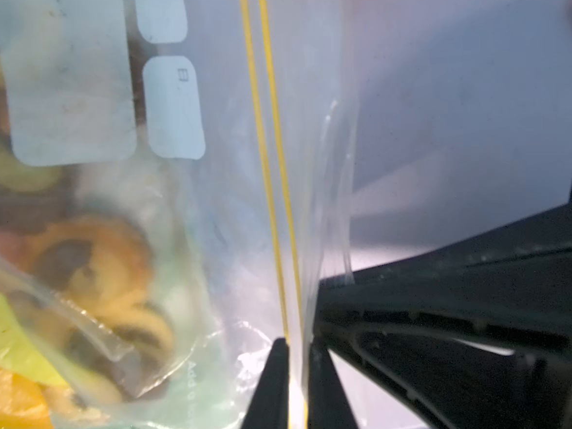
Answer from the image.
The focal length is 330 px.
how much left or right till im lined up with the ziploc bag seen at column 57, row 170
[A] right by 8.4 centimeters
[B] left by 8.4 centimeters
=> [B]
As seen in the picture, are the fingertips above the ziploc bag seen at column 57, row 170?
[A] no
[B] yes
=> [A]
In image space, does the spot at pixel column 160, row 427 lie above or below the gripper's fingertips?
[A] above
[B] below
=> [B]
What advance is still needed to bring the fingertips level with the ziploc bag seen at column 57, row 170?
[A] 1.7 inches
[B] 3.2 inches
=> [A]
